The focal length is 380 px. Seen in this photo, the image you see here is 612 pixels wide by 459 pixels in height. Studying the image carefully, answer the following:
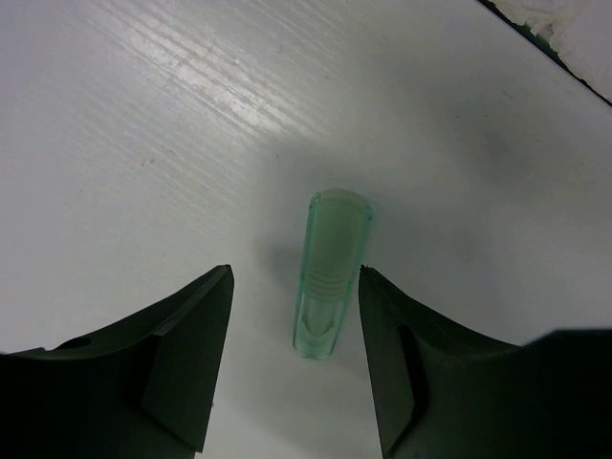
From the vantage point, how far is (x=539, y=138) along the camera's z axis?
0.15 metres

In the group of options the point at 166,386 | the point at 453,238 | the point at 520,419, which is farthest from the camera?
the point at 453,238

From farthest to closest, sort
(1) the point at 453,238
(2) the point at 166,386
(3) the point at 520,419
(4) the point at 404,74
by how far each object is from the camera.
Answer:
(1) the point at 453,238
(4) the point at 404,74
(2) the point at 166,386
(3) the point at 520,419

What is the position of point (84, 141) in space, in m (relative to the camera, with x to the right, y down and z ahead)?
(-0.103, -0.041, 0.170)

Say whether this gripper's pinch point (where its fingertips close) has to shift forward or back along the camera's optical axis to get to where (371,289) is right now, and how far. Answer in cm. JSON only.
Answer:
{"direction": "back", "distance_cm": 2.7}

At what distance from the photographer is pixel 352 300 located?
7.07 inches

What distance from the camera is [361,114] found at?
156 mm

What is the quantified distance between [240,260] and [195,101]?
0.07 m

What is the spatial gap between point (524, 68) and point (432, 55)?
0.04m

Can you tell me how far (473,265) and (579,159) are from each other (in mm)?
61

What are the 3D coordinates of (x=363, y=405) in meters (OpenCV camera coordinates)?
(0.030, 0.097, 0.205)

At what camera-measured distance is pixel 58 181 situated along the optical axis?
0.18 metres

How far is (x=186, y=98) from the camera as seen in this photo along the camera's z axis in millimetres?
160

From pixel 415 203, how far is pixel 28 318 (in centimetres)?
21.7

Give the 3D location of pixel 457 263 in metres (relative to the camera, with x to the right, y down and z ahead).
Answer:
(0.069, 0.016, 0.173)

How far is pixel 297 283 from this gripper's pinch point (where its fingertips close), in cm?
3.6

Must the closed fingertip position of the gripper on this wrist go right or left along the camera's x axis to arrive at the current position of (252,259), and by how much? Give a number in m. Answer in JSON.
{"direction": "left", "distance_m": 0.021}

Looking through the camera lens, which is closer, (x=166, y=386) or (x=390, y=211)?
(x=166, y=386)

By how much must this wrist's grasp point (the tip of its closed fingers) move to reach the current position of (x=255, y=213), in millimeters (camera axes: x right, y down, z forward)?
(-18, -26, 25)

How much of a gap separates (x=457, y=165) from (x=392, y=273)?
0.06 meters

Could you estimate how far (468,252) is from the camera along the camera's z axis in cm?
17.1

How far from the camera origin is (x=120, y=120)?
0.17m

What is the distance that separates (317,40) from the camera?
148 millimetres

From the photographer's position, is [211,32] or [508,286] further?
[508,286]

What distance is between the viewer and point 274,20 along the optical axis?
14.7cm

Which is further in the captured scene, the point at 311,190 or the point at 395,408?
the point at 311,190

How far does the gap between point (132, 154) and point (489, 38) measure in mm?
157
